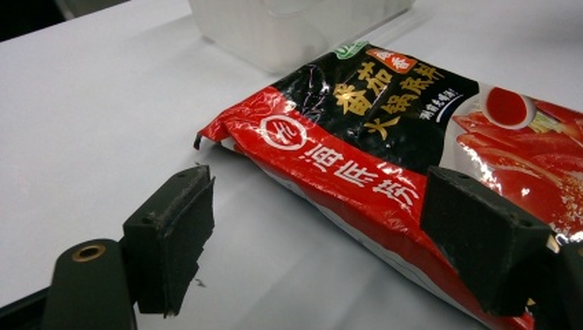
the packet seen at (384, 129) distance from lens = 16 cm
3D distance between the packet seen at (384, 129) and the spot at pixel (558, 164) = 8 cm
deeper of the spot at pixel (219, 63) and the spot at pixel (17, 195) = the spot at pixel (219, 63)
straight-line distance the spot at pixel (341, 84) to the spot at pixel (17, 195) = 20 cm
